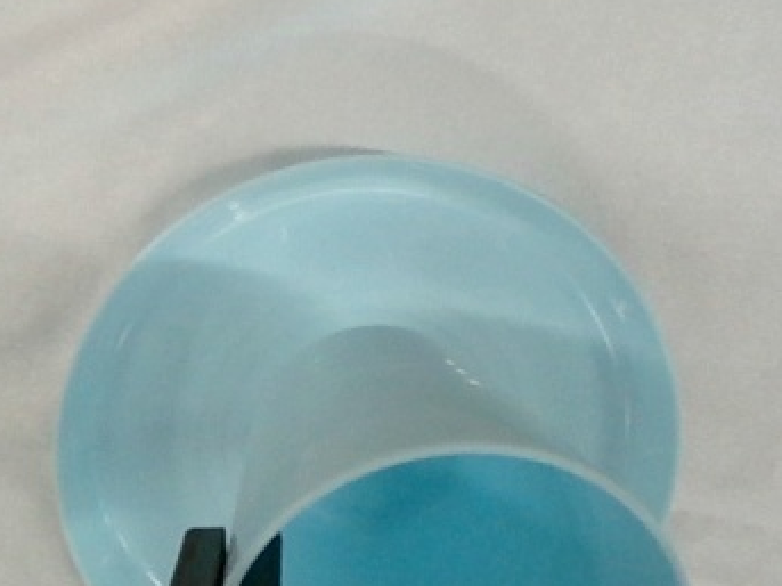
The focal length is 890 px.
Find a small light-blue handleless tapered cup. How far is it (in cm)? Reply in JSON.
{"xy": [377, 361], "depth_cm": 23.9}
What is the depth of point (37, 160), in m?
0.253
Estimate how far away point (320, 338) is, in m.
0.264
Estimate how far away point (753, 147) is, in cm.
26.2
